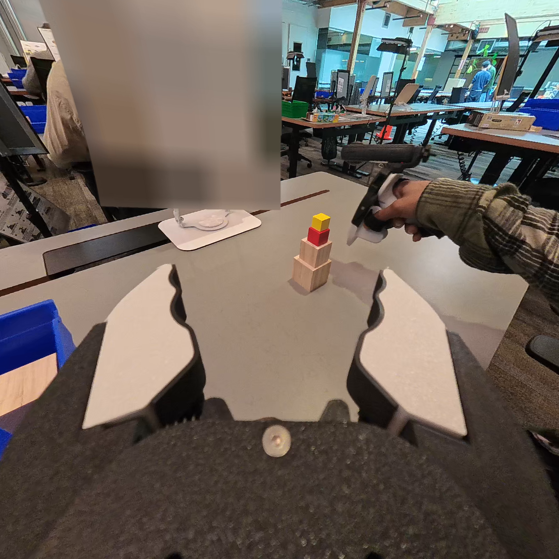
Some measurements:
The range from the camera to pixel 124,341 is 3.0 inches.
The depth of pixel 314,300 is 16.5 inches.
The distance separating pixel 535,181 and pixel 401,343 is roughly 103.2 inches.
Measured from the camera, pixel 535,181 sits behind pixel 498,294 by 51.0 inches.
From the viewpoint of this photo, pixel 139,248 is 20.4 inches away.
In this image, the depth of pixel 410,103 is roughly 151.4 inches.
